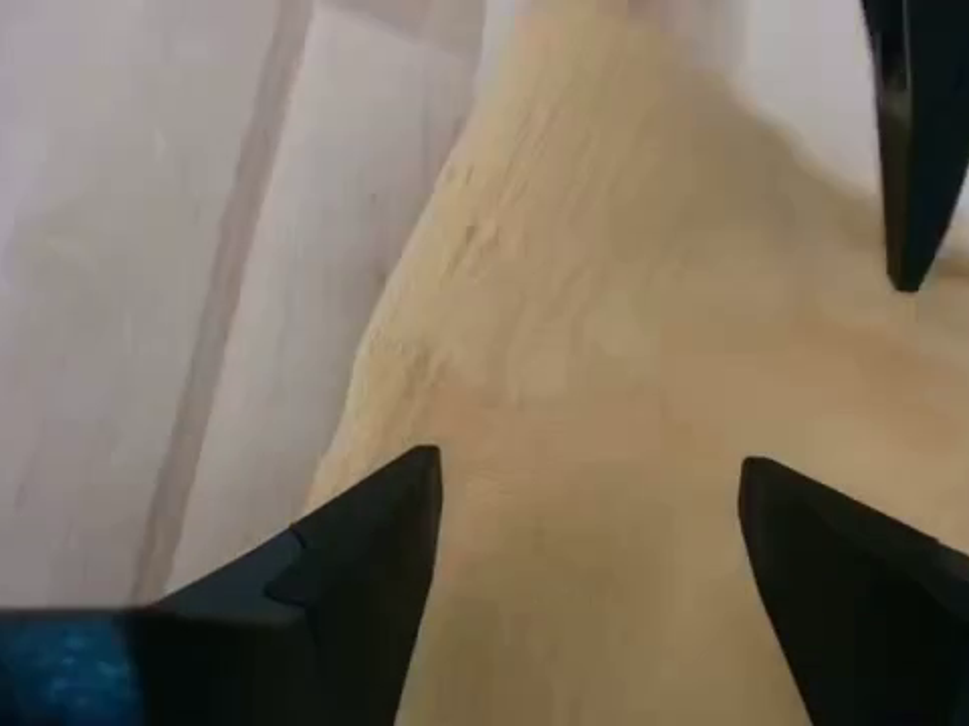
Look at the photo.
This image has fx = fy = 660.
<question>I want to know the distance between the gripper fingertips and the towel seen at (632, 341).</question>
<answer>6.5 centimetres.</answer>
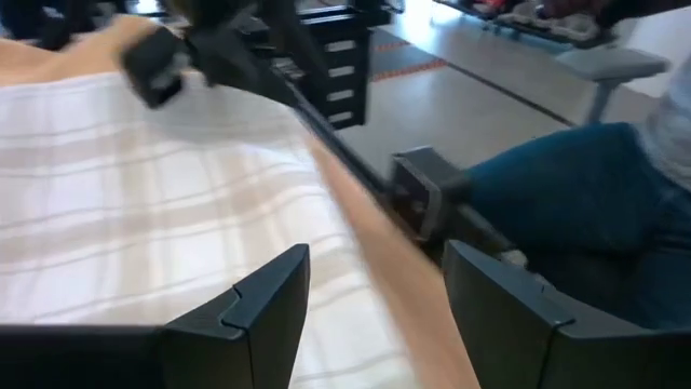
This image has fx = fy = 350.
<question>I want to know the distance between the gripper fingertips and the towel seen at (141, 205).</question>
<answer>21.1 centimetres.</answer>
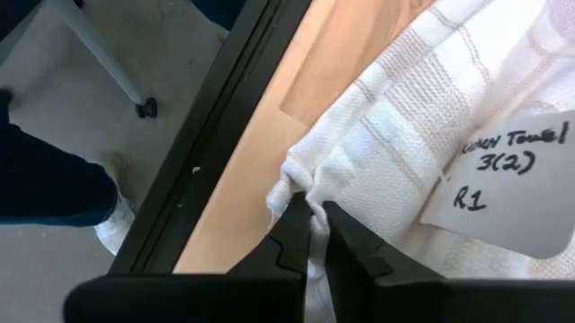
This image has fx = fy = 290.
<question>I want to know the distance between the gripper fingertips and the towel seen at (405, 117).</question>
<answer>4.9 centimetres.</answer>
